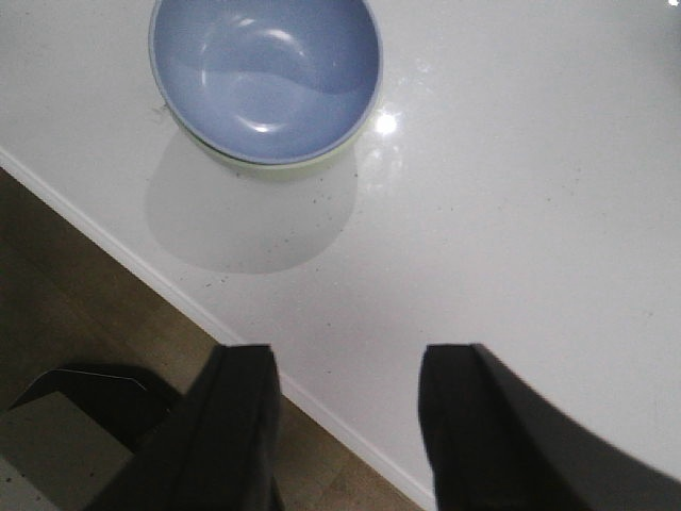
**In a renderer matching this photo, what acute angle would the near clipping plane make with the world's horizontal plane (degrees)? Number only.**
18

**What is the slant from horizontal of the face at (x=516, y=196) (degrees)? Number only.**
0

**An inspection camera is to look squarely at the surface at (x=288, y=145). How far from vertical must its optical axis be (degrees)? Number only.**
25

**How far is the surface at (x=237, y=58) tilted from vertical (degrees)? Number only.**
61

